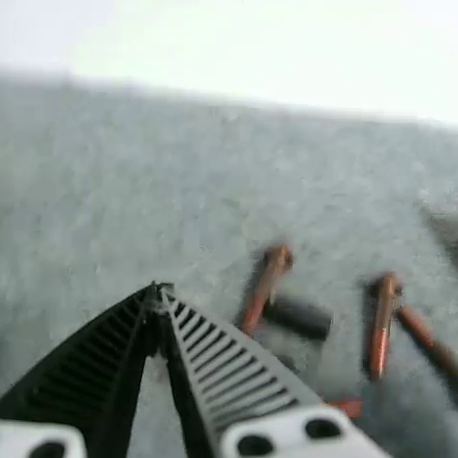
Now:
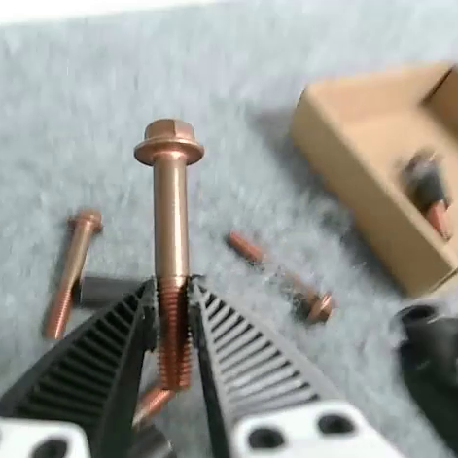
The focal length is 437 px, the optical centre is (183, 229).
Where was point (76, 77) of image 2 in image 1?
[274, 149]
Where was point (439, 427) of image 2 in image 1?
out of view
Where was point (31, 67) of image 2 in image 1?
[240, 134]
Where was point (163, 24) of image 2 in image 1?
[349, 128]
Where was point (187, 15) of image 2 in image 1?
[369, 125]
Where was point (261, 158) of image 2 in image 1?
[434, 250]
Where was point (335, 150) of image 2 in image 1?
out of view
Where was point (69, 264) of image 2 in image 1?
[262, 281]
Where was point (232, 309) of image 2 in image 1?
on the gripper
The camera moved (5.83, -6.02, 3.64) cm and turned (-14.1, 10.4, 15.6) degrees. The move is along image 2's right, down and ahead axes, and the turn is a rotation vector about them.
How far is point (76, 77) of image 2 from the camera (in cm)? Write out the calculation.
Same point in image 1: (274, 149)
Lens distortion: small
Without the rotation = (274, 149) rotated by (14.1, -10.4, -15.6) degrees = (157, 21)
Disparity in x = 157 - 76 = 81 px
Pixels from centre = 157 - 183 = -26 px
Depth = (focal length · move right - pixels from centre · move ahead) / disparity = (437 · 5.83 - (-26) · 3.64) / 81 = (2547.71 - (-94.64)) / 81 = 2642.35 / 81 = 32.6 cm
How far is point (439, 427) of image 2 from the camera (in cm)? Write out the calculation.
Same point in image 1: out of view, so can't triangulate
Depth ≈ 14.3 cm
